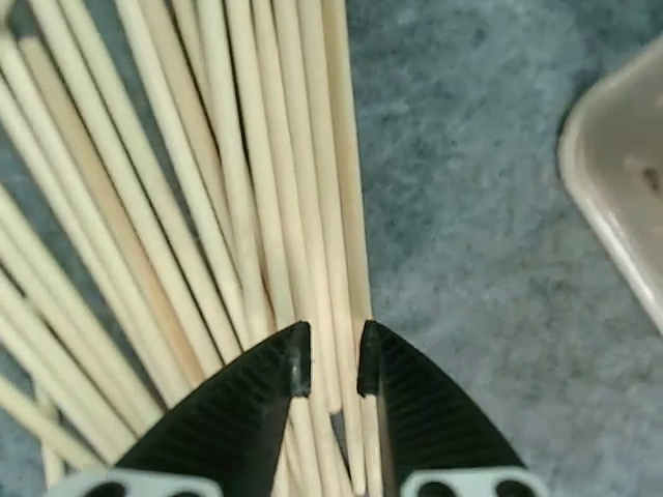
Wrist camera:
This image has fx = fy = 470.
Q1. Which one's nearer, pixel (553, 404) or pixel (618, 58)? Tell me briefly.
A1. Should be pixel (618, 58).

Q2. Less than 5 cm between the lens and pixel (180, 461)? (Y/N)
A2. N

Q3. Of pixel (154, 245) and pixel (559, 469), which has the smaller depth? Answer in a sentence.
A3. Pixel (154, 245) sits closer.

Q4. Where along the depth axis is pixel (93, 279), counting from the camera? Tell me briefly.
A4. Approximately 13.3 cm.

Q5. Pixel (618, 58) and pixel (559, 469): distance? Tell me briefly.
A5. Somewhere around 12.5 cm.

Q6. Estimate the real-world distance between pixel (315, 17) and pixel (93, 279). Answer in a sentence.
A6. I'd say 9.3 cm.

